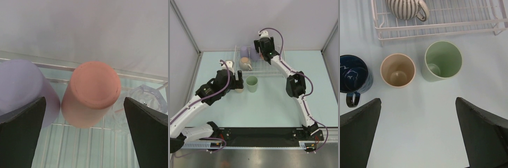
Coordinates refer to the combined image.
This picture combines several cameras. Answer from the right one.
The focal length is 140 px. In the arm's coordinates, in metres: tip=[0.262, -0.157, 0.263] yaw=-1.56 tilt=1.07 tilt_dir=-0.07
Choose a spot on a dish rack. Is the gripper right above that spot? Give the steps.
Dish rack: at (464, 14)
Going straight down, the gripper lands at: (406, 107)
Gap right in the image ≈ 0.192 m
Gap up in the image ≈ 0.312 m
Image right, in the arm's axes = (cos(yaw), sin(yaw)) = (cos(-1.56), sin(-1.56)) = (0.011, -1.000)
Image up, in the arm's axes = (-sin(yaw), cos(yaw)) = (1.000, 0.011)
Move = gap right * image right + gap up * image up = 0.192 * (0.011, -1.000) + 0.312 * (1.000, 0.011) = (0.314, -0.189) m
New position = tip + move = (0.262, -0.157) + (0.314, -0.189) = (0.576, -0.346) m
Length of the move = sqrt(0.314^2 + (-0.189)^2) = 0.366 m
Lined up (within 0.02 m)? 0.366 >= 0.02, so no
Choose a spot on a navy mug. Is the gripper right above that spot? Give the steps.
Navy mug: at (349, 74)
Going straight down, the gripper lands at: (406, 107)
Gap right in the image ≈ -0.160 m
Gap up in the image ≈ 0.090 m
Image right, in the arm's axes = (cos(yaw), sin(yaw)) = (cos(-1.56), sin(-1.56)) = (0.011, -1.000)
Image up, in the arm's axes = (-sin(yaw), cos(yaw)) = (1.000, 0.011)
Move = gap right * image right + gap up * image up = -0.160 * (0.011, -1.000) + 0.090 * (1.000, 0.011) = (0.088, 0.161) m
New position = tip + move = (0.262, -0.157) + (0.088, 0.161) = (0.350, 0.004) m
Length of the move = sqrt(0.088^2 + 0.161^2) = 0.183 m
Lined up (within 0.02 m)? 0.183 >= 0.02, so no
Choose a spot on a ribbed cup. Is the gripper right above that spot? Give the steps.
Ribbed cup: at (404, 7)
Going straight down, the gripper lands at: (406, 107)
Gap right in the image ≈ -0.012 m
Gap up in the image ≈ 0.236 m
Image right, in the arm's axes = (cos(yaw), sin(yaw)) = (cos(-1.56), sin(-1.56)) = (0.011, -1.000)
Image up, in the arm's axes = (-sin(yaw), cos(yaw)) = (1.000, 0.011)
Move = gap right * image right + gap up * image up = -0.012 * (0.011, -1.000) + 0.236 * (1.000, 0.011) = (0.236, 0.015) m
New position = tip + move = (0.262, -0.157) + (0.236, 0.015) = (0.498, -0.142) m
Length of the move = sqrt(0.236^2 + 0.015^2) = 0.236 m
Lined up (within 0.02 m)? 0.236 >= 0.02, so no
